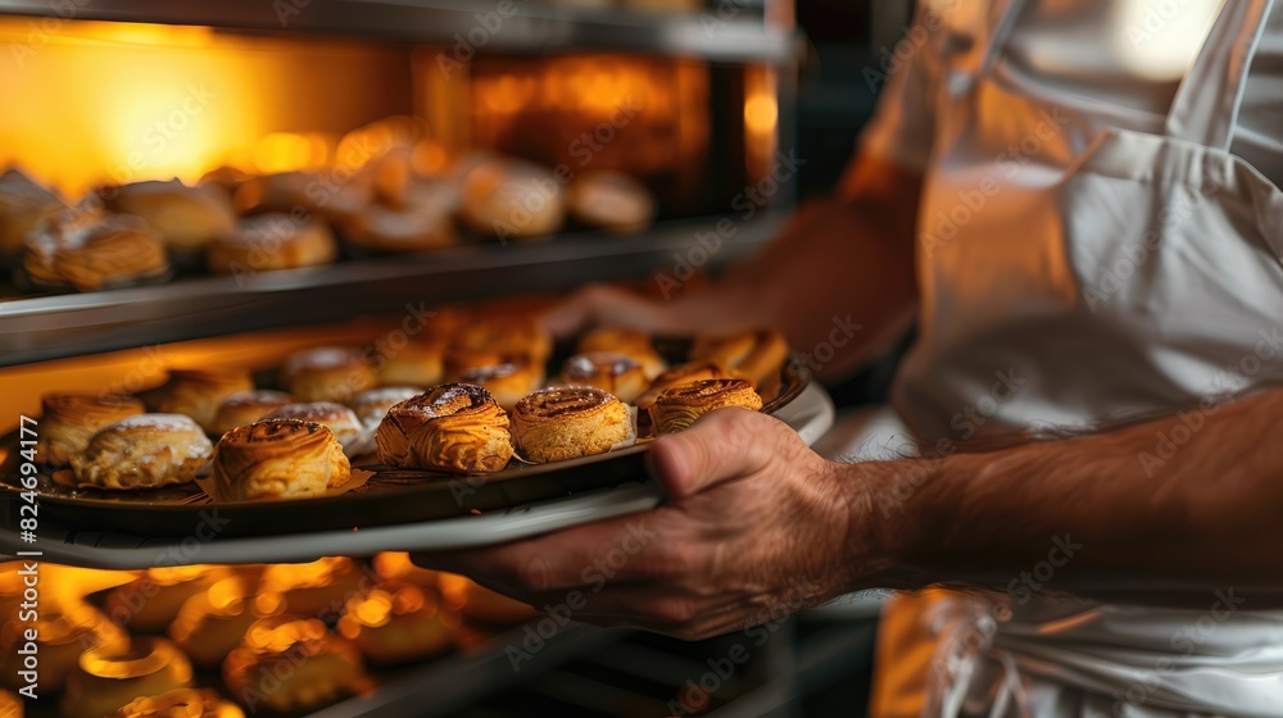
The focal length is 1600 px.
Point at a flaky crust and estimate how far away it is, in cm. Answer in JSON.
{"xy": [143, 453], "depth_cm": 67.2}
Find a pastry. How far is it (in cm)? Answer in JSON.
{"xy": [93, 251], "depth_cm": 81.9}
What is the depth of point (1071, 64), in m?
0.841
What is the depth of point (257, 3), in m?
0.838
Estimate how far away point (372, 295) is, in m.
0.928
